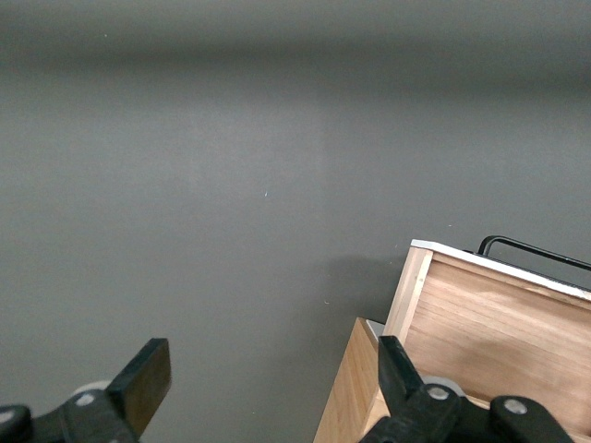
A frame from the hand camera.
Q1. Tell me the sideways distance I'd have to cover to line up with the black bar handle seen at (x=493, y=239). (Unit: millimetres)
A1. 250 millimetres to the right, roughly.

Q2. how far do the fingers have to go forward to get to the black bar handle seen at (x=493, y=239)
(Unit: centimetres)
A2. Something like 27.7 centimetres.

